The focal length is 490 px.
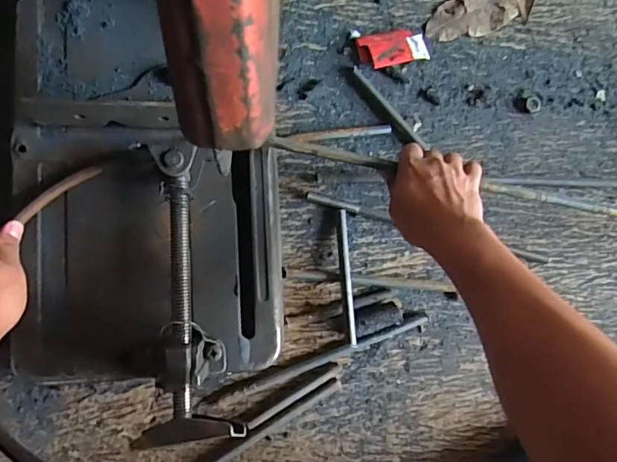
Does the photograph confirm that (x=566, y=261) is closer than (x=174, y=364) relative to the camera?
No

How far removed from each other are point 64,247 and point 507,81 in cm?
54.4

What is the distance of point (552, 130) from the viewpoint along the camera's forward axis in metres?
0.605

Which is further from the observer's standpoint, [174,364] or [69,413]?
[69,413]

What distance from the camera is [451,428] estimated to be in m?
0.553

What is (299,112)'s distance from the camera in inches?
22.65

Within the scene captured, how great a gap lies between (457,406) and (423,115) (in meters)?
0.345

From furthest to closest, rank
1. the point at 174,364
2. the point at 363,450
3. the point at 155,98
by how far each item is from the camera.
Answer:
the point at 363,450, the point at 155,98, the point at 174,364

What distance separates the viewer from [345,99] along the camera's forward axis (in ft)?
1.911

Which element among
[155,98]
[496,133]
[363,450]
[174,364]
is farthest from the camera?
[496,133]

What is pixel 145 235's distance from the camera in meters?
0.476

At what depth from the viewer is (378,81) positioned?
0.590 m

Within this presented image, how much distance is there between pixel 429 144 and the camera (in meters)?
0.589

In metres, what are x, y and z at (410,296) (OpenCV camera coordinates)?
(0.119, 0.076, 0.563)

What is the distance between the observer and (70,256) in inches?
18.48

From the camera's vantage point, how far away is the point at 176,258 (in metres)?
0.441

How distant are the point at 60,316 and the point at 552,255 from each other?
0.547 meters

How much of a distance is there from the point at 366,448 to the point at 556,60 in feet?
1.734

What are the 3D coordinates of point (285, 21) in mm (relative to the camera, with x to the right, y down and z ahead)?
(-27, -254, 588)

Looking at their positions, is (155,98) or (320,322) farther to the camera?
(320,322)

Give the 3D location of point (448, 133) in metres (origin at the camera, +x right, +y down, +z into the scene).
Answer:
(0.171, -0.119, 0.592)

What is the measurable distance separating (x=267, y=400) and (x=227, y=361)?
0.098 meters

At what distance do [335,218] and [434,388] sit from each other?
22.5cm
